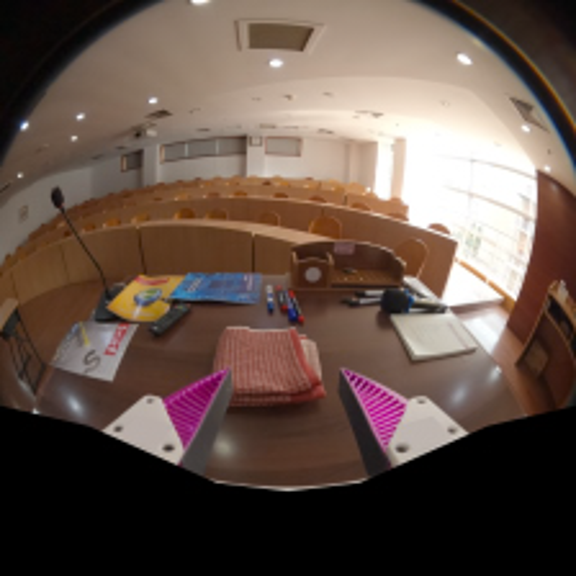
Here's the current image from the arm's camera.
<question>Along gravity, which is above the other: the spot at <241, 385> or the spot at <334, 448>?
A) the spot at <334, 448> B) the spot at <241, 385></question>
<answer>B</answer>
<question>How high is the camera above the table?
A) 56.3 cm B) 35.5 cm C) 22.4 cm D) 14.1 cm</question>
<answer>B</answer>
